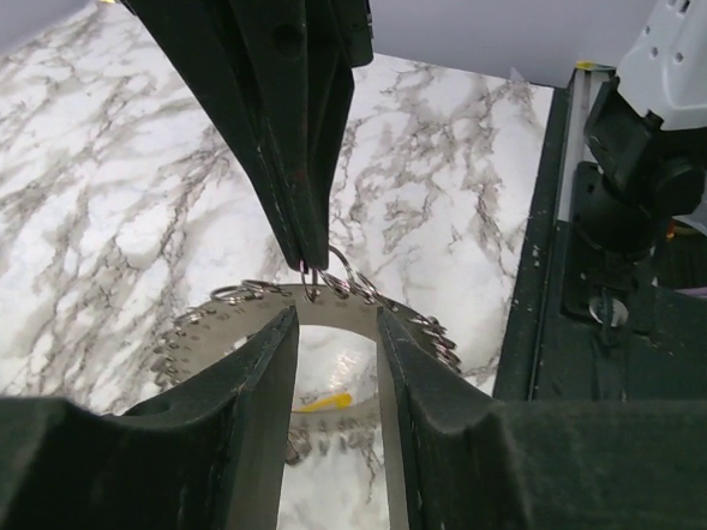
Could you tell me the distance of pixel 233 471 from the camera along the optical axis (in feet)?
0.23

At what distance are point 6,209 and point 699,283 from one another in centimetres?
64.4

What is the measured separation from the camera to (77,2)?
728 millimetres

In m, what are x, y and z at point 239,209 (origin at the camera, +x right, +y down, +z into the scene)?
(-0.110, -0.054, 0.454)

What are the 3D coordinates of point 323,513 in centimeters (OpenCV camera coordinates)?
(-1.9, 15.6, 29.3)

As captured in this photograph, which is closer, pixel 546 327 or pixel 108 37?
pixel 546 327

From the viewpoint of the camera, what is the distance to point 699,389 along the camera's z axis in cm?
34.1

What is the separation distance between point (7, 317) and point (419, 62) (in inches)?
21.41

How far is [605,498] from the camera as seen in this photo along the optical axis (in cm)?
3.0

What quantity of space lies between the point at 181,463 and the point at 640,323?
40.6 cm

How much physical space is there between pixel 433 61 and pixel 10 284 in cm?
58.3

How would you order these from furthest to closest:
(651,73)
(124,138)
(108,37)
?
(108,37), (124,138), (651,73)

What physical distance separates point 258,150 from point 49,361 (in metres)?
0.31

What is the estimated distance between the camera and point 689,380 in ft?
1.13

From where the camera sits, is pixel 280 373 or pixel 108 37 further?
pixel 108 37

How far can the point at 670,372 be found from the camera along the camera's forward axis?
13.75 inches

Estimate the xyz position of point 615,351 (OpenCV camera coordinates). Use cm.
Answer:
(20.3, 6.7, 36.1)

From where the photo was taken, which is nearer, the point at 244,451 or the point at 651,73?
the point at 244,451

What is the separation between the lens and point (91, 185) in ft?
1.56

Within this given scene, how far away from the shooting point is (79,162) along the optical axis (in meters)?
0.50

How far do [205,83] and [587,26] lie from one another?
609mm

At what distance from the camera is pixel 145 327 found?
37.3 cm

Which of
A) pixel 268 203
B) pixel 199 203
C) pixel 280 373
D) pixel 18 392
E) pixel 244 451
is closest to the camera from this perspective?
pixel 244 451
